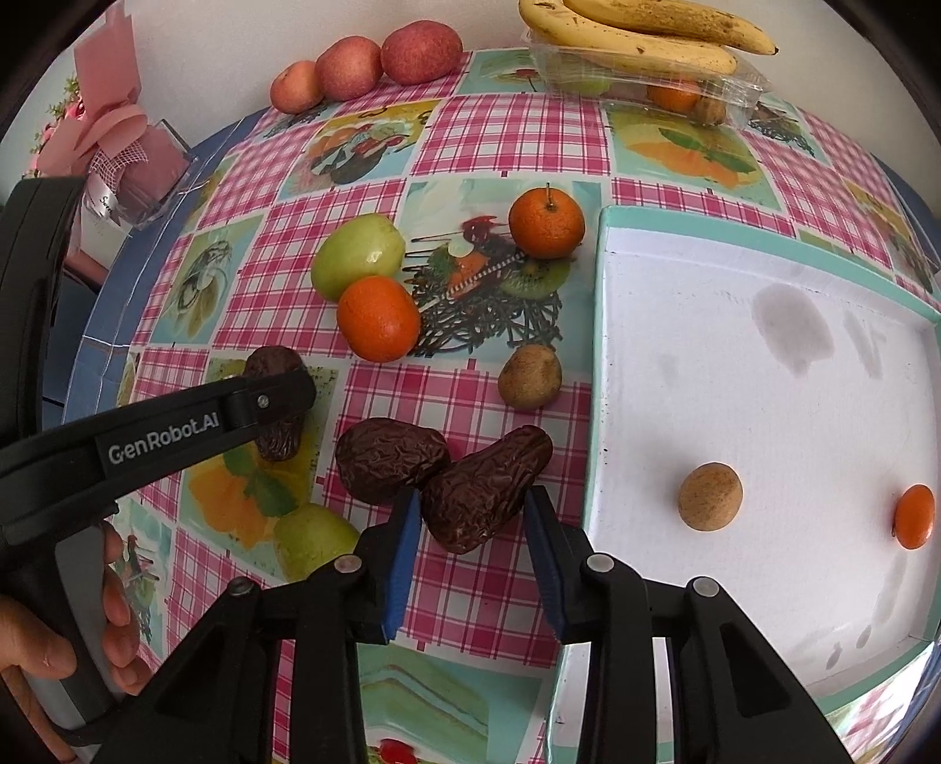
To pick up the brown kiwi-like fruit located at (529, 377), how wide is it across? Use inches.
1.0 in

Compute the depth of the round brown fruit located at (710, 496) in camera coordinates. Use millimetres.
104 mm

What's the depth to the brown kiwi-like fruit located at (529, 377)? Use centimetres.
13.3 cm

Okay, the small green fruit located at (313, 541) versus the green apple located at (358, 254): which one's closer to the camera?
The small green fruit

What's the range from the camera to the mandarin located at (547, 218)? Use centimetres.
14.2 cm

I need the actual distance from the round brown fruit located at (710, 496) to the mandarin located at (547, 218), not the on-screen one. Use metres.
0.131 m

